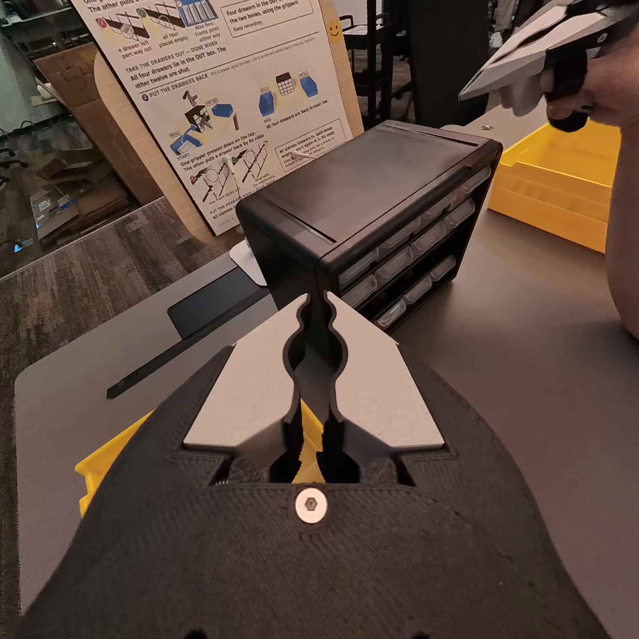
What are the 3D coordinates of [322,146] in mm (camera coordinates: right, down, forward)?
(5, -278, 431)

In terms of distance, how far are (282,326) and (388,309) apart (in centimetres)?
28.3

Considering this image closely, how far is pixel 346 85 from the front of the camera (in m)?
0.420

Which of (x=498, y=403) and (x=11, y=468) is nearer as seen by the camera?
(x=498, y=403)

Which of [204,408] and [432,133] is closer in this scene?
[204,408]

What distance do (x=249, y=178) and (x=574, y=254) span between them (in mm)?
547

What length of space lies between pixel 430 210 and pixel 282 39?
0.318 m

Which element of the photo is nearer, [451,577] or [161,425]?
[451,577]

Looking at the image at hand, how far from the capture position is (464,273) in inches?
18.33

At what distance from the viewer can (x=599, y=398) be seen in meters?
0.322

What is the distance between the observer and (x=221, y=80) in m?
0.337

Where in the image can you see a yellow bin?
(104, 470)

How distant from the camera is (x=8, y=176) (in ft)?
11.223

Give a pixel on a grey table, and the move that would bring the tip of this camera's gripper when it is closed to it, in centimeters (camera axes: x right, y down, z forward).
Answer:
(501, 380), offset (23.9, 9.4, 19.9)

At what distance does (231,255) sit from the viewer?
588 millimetres

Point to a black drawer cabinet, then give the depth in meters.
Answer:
(370, 214), 0.248 meters

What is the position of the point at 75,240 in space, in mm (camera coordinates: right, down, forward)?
(-2024, -655, 2223)

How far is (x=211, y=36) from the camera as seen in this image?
1.046ft

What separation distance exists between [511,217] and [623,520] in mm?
485

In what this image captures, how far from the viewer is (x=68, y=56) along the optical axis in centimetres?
167.8
